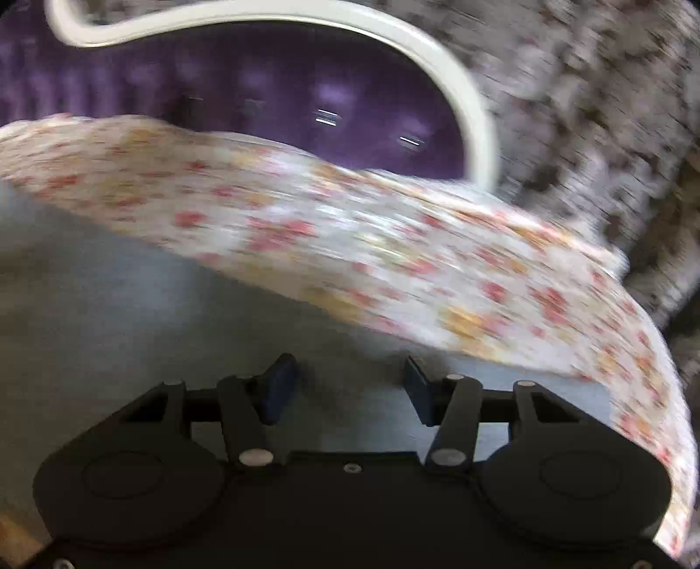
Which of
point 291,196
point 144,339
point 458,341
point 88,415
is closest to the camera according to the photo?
point 88,415

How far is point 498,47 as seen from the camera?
31.0cm

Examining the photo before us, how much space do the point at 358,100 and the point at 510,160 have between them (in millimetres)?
252

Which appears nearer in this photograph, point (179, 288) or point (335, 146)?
point (179, 288)

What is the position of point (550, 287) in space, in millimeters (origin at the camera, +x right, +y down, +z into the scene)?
(205, 2, 297)

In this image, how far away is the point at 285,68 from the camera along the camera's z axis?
32.9 centimetres

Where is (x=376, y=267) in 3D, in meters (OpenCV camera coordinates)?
(0.017, -0.013, 0.246)

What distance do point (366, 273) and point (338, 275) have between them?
0.070 feet

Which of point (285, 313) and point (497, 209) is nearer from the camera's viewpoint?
point (285, 313)

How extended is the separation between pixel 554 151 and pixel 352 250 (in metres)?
0.384

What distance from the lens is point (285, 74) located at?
333mm

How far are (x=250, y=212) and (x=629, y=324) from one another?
0.449 meters

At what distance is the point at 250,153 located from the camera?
0.333 meters

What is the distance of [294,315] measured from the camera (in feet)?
0.615

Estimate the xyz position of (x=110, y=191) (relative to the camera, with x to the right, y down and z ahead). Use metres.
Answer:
(-0.235, -0.091, 0.241)

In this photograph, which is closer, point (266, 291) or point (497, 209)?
point (266, 291)

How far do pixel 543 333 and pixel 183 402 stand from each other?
0.858ft

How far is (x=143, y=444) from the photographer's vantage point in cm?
5.2

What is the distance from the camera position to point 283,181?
31.6 cm

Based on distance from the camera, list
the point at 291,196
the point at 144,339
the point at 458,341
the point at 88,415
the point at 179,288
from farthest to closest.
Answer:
1. the point at 291,196
2. the point at 458,341
3. the point at 179,288
4. the point at 144,339
5. the point at 88,415

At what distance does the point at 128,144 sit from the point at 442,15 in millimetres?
433

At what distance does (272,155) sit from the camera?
338mm

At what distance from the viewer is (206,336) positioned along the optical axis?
6.41 inches
